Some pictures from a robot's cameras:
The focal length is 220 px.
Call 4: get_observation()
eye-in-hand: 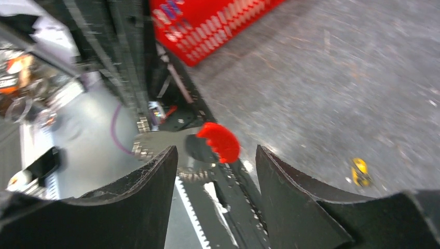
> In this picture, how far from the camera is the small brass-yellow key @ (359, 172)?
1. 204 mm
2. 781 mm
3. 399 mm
3.
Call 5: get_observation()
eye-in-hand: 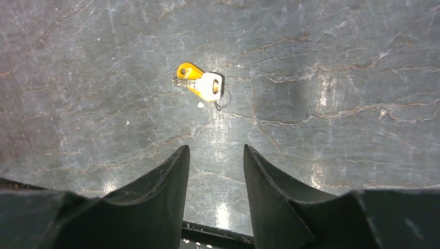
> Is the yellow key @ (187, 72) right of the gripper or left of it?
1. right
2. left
2.
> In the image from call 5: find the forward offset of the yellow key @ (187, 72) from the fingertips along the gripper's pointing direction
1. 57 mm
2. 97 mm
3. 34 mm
2.
